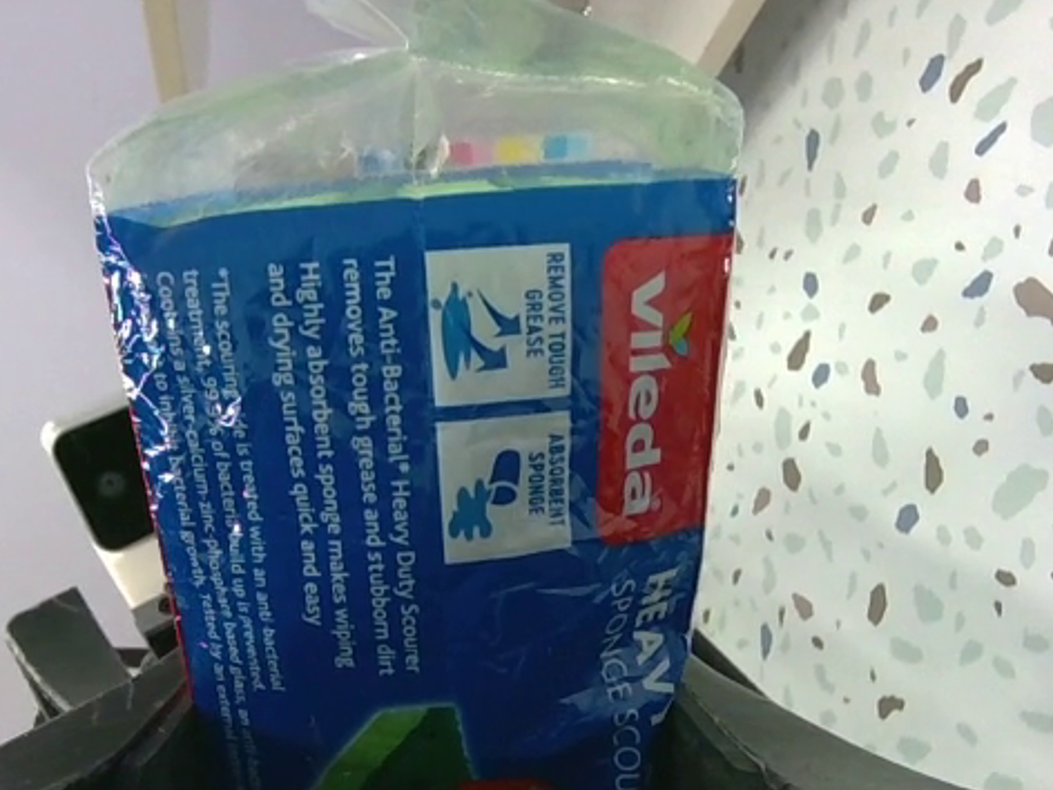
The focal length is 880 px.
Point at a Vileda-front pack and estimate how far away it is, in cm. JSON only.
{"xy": [418, 271], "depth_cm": 7.8}
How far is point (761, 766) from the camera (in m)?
0.078
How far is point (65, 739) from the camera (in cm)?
8.6
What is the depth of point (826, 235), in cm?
45.4
